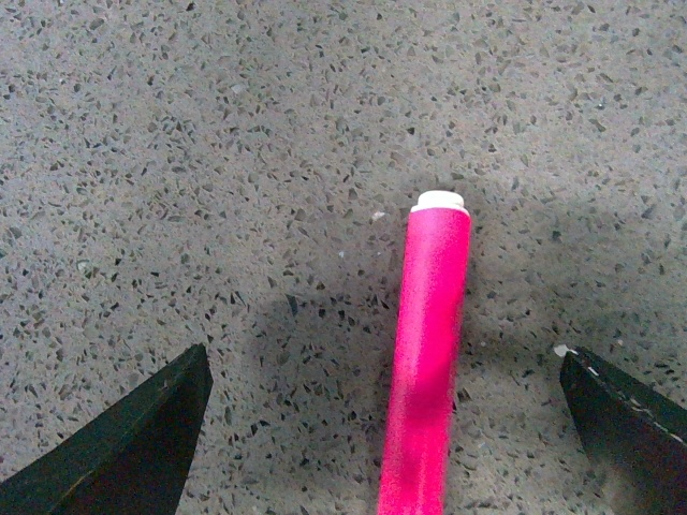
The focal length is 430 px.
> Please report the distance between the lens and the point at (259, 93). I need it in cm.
12.4 cm.
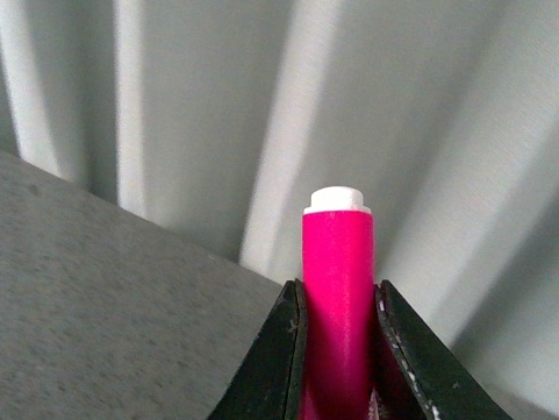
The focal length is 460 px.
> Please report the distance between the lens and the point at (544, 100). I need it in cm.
27.3 cm.
